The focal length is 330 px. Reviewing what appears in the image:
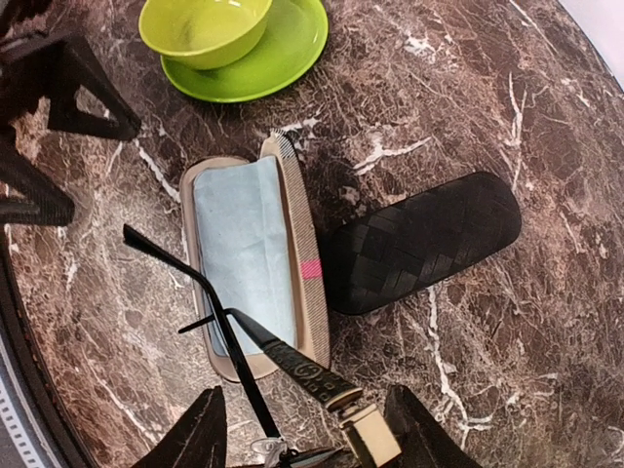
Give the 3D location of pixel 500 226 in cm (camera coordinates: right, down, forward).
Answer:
(13.8, -0.6, 20.5)

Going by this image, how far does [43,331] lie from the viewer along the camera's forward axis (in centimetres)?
24.9

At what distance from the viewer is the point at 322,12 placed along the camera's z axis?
0.811ft

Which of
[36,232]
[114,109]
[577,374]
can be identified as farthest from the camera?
[36,232]

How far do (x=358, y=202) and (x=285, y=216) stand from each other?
0.192ft

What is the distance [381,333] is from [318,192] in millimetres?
116

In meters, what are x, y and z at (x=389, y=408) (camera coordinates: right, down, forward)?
(0.026, 0.052, 0.089)

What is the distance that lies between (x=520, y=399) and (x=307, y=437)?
185 millimetres

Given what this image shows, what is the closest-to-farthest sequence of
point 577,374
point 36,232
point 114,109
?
point 114,109 < point 577,374 < point 36,232

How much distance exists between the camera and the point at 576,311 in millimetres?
227

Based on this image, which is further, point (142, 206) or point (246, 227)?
point (142, 206)

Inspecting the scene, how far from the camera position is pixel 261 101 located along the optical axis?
260 mm

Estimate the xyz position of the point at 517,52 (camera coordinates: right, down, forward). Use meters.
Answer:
(0.217, -0.185, 0.255)

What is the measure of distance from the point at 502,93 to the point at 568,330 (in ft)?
0.735

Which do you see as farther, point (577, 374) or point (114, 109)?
point (577, 374)

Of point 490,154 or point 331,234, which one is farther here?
point 490,154

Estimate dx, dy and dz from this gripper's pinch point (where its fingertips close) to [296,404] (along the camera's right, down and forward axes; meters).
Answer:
(-0.005, 0.077, 0.140)

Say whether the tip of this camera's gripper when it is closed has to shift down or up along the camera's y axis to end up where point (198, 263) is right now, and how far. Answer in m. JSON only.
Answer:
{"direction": "up", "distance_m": 0.032}

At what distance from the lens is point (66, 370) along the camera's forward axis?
0.800ft

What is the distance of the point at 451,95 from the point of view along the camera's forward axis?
0.253m

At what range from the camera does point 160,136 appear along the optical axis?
0.262 metres

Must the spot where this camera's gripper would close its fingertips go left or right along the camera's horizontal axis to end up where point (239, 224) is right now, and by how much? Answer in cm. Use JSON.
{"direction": "left", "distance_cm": 4.6}

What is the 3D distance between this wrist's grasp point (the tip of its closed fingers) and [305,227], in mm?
102

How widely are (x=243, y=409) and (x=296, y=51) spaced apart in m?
0.295

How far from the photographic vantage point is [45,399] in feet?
0.792

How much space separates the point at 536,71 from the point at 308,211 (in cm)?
28.7

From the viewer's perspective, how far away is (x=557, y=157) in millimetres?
243
